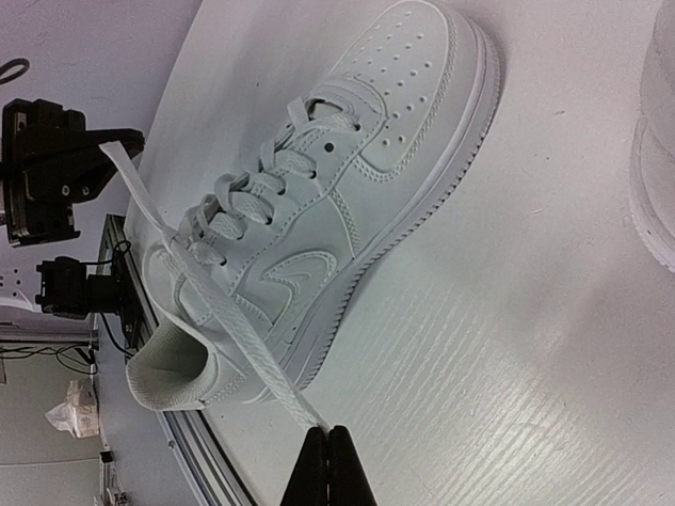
Is the camera more than 4 inches away from the spot at pixel (397, 56)? Return JSON.
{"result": true}

Is the camera more than 3 inches away from the spot at pixel (448, 172)? Return JSON.
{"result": true}

Is the camera more than 3 inches away from the spot at pixel (358, 170)? Return JSON.
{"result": true}

